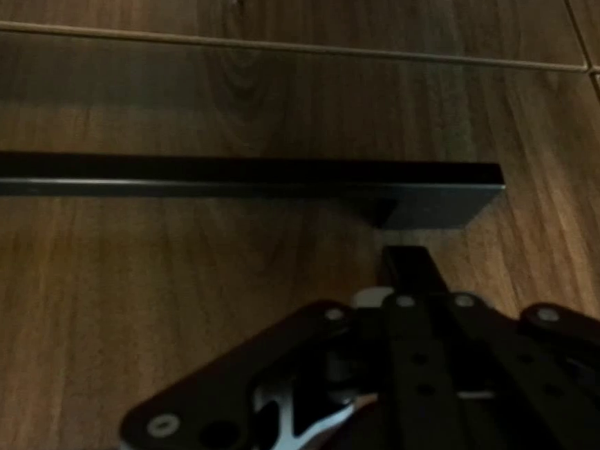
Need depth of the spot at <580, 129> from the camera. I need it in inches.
9.0
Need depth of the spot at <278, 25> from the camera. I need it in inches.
8.9
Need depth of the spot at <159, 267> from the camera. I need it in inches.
6.8
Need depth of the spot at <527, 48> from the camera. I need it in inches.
9.7
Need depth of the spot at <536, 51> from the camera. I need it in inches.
9.7
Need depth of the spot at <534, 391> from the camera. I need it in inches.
3.4
